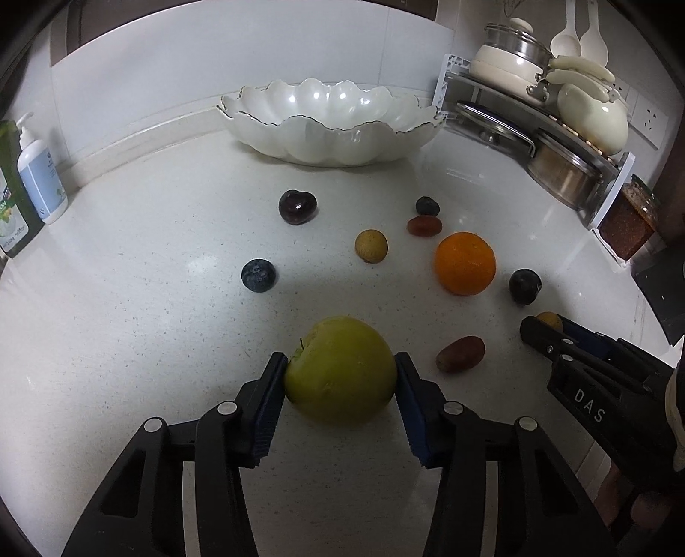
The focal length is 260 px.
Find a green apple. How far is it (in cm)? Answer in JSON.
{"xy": [341, 378], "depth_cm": 8.8}
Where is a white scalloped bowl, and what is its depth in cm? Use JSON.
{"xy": [310, 122], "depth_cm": 18.3}
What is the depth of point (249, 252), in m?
0.18
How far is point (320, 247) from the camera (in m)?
0.19
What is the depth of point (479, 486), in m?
0.04
